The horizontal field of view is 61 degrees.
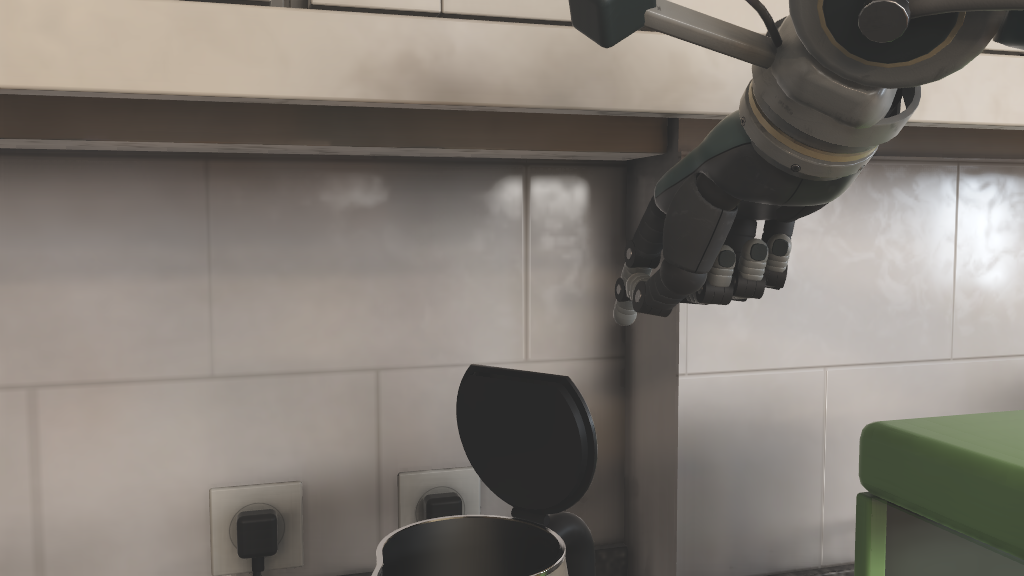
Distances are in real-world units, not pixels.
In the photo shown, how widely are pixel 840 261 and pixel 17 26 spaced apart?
71.1cm

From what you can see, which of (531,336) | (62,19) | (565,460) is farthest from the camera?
(531,336)

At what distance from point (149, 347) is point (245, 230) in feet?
0.44

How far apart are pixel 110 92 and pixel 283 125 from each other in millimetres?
315

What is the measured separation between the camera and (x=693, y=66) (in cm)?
48.4

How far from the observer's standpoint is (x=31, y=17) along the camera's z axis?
0.39 metres

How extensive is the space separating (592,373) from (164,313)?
0.42m

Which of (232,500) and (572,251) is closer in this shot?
(232,500)

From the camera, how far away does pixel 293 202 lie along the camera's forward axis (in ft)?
2.66

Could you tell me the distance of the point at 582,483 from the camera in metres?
0.56

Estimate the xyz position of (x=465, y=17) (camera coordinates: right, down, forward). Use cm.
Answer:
(-2.4, -14.0, 45.2)

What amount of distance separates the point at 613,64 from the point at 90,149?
1.660ft

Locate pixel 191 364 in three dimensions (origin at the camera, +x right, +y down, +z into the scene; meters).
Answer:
(-0.292, 0.070, 0.795)

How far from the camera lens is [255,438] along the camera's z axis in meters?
0.82

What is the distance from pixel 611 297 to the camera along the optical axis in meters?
0.91

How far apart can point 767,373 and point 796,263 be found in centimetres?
10.8

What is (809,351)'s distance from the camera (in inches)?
33.13

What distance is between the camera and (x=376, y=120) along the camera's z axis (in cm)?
73.5

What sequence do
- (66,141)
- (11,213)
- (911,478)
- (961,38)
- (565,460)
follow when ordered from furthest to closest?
(11,213) → (66,141) → (565,460) → (911,478) → (961,38)

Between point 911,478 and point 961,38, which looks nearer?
point 961,38

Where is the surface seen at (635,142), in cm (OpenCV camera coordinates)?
(11.4, -13.4, 80.4)

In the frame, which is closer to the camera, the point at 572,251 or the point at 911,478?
the point at 911,478

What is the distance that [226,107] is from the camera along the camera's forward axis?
70.1cm
